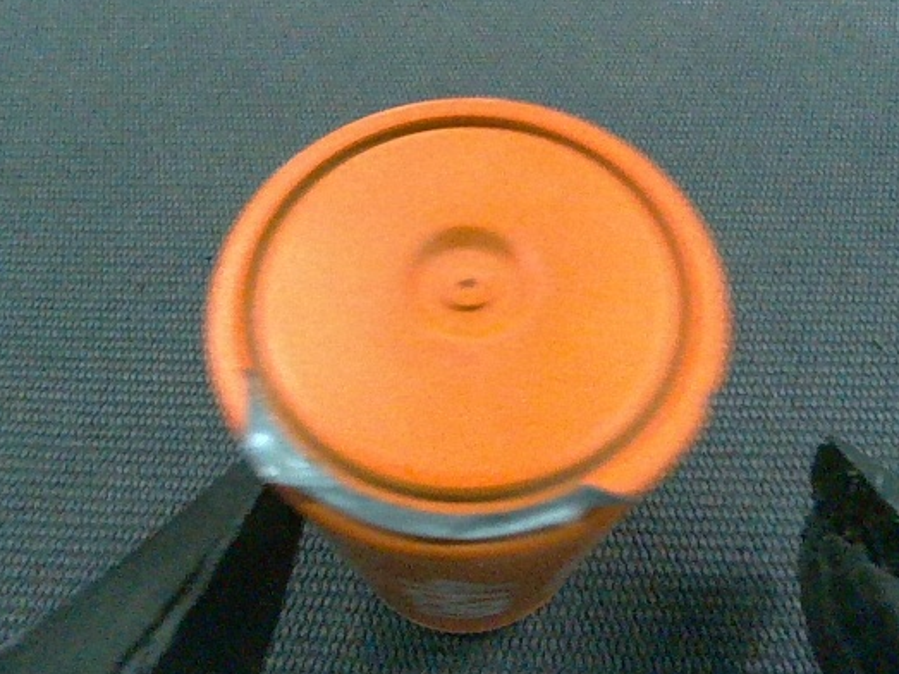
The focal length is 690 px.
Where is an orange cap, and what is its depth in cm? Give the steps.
Pixel: (470, 298)
Edges: (208, 321), (724, 285)
Apparent span = sqrt((724 - 208)^2 + (321 - 285)^2) = 517 px
True span ≈ 4.7 cm
Depth = focal length * true span / apparent span = 690 * 4.7 / 517 = 6.3 cm
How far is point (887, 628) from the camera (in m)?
0.079
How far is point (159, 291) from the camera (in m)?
0.153
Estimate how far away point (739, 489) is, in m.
0.126
